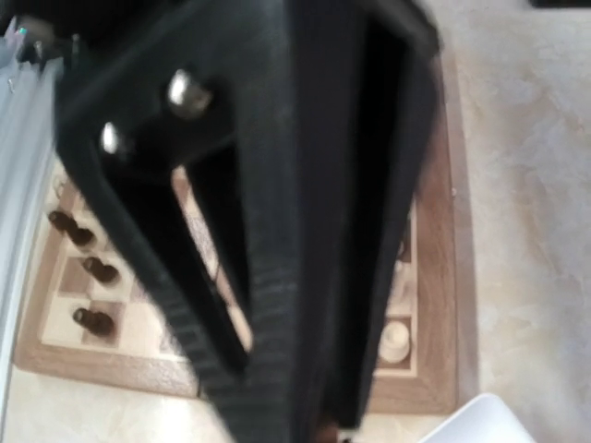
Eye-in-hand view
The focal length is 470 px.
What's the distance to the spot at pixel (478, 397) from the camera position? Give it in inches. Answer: 9
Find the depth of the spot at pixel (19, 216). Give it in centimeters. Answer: 38
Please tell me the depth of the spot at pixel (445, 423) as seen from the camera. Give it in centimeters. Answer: 22
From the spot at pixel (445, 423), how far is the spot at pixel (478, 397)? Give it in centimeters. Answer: 2
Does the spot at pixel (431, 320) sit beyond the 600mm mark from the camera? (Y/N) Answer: N
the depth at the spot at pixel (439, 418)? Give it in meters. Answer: 0.25
